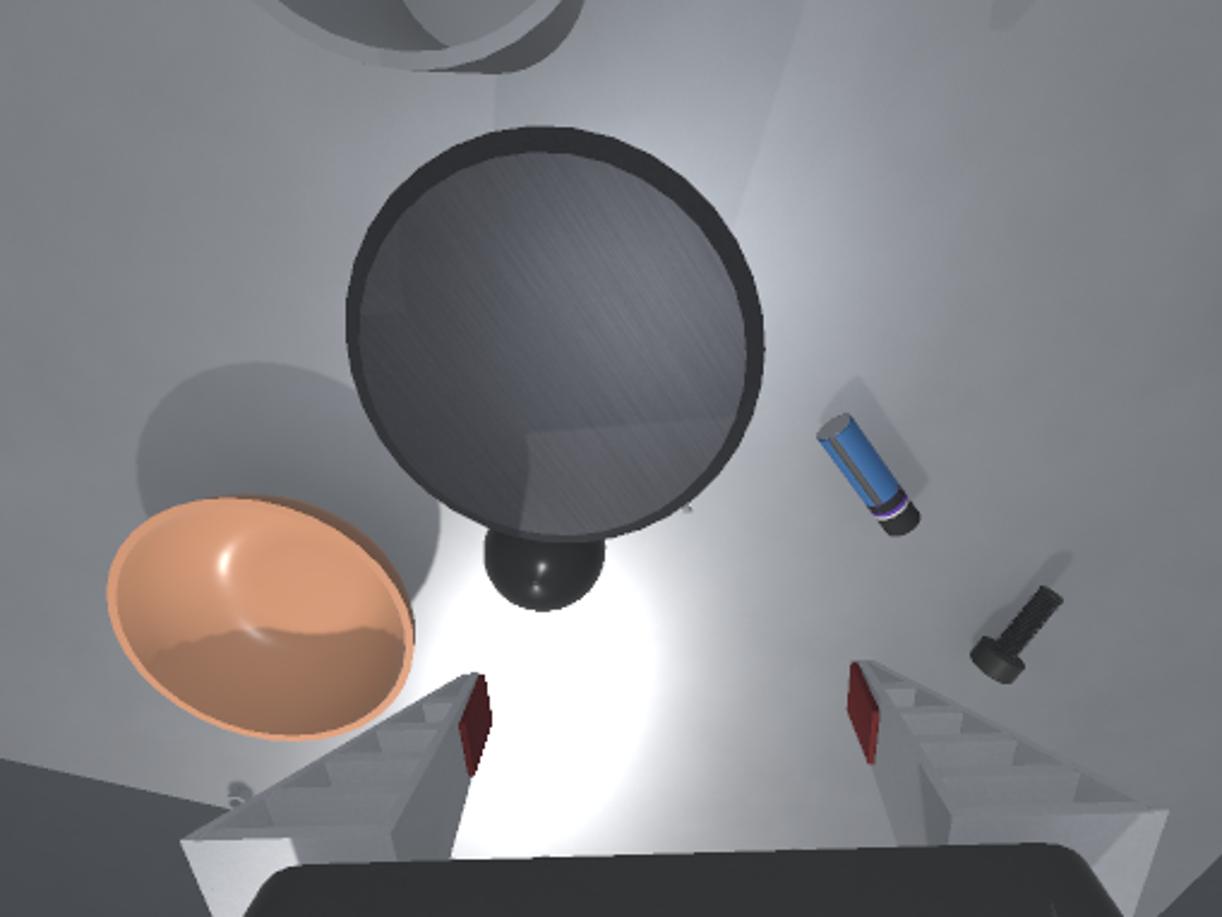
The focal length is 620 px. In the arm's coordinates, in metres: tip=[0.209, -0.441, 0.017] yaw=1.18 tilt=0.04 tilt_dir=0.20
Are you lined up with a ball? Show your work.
Ball: pixel (541, 570)
Spot straight below the gripper: (657, 483)
Error right in the picture ≈ -0.039 m
Error up in the picture ≈ -0.010 m
Picture right, in the arm's axes = (cos(yaw), sin(yaw)) = (cos(1.18), sin(1.18)) = (0.381, 0.925)
Picture up, in the arm's axes = (-sin(yaw), cos(yaw)) = (-0.925, 0.381)
Move = error right * picture right + error up * picture up = -0.039 * (0.381, 0.925) + (-0.010) * (-0.925, 0.381) = (-0.006, -0.040) m
New position = tip + move = (0.209, -0.441) + (-0.006, -0.040) = (0.203, -0.481) m
Distance to move = sqrt((-0.006)^2 + (-0.040)^2) = 0.040 m
Lined up (within 0.02 m)? 0.040 >= 0.02, so no
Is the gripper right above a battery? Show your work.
Battery: pixel (867, 476)
Spot straight below the gripper: (657, 483)
Error right in the picture ≈ 0.074 m
Error up in the picture ≈ 0.006 m
Picture right, in the arm's axes = (cos(yaw), sin(yaw)) = (cos(1.18), sin(1.18)) = (0.381, 0.925)
Picture up, in the arm's axes = (-sin(yaw), cos(yaw)) = (-0.925, 0.381)
Move = error right * picture right + error up * picture up = 0.074 * (0.381, 0.925) + 0.006 * (-0.925, 0.381) = (0.023, 0.071) m
New position = tip + move = (0.209, -0.441) + (0.023, 0.071) = (0.232, -0.370) m
Distance to move = sqrt(0.023^2 + 0.071^2) = 0.075 m
Lined up (within 0.02 m)? 0.075 >= 0.02, so no
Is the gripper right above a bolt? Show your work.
Bolt: pixel (1014, 637)
Spot straight below the gripper: (657, 483)
Error right in the picture ≈ 0.141 m
Error up in the picture ≈ -0.070 m
Picture right, in the arm's axes = (cos(yaw), sin(yaw)) = (cos(1.18), sin(1.18)) = (0.381, 0.925)
Picture up, in the arm's axes = (-sin(yaw), cos(yaw)) = (-0.925, 0.381)
Move = error right * picture right + error up * picture up = 0.141 * (0.381, 0.925) + (-0.070) * (-0.925, 0.381) = (0.118, 0.104) m
New position = tip + move = (0.209, -0.441) + (0.118, 0.104) = (0.327, -0.337) m
Distance to move = sqrt(0.118^2 + 0.104^2) = 0.157 m
Lined up (within 0.02 m)? 0.157 >= 0.02, so no
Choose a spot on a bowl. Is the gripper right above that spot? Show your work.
Bowl: pixel (262, 615)
Spot straight below the gripper: (657, 483)
Error right in the picture ≈ -0.161 m
Error up in the picture ≈ -0.048 m
Picture right, in the arm's axes = (cos(yaw), sin(yaw)) = (cos(1.18), sin(1.18)) = (0.381, 0.925)
Picture up, in the arm's axes = (-sin(yaw), cos(yaw)) = (-0.925, 0.381)
Move = error right * picture right + error up * picture up = -0.161 * (0.381, 0.925) + (-0.048) * (-0.925, 0.381) = (-0.017, -0.167) m
New position = tip + move = (0.209, -0.441) + (-0.017, -0.167) = (0.192, -0.608) m
Distance to move = sqrt((-0.017)^2 + (-0.167)^2) = 0.168 m
Lined up (within 0.02 m)? 0.168 >= 0.02, so no
